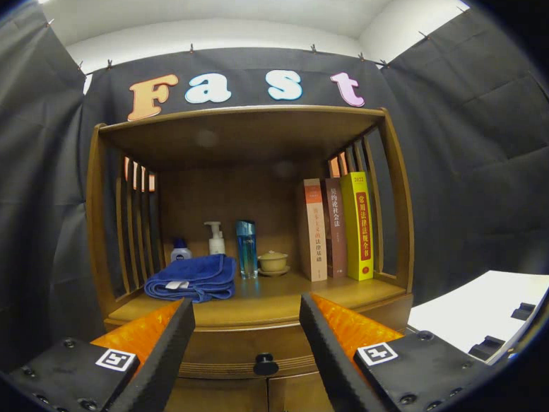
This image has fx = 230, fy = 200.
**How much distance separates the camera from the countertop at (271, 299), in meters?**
Measured from the camera, the countertop at (271, 299) is 0.437 meters away.

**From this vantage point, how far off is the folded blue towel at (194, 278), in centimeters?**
From where the picture was taken, the folded blue towel at (194, 278) is about 44.4 centimeters away.

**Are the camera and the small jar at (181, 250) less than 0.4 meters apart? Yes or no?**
no

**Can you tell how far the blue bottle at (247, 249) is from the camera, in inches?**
From the lens, the blue bottle at (247, 249) is about 25.4 inches away.

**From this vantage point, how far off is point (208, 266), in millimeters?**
The camera sees point (208, 266) at a depth of 480 millimeters.

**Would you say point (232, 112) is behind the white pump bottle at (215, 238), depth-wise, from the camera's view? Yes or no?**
no

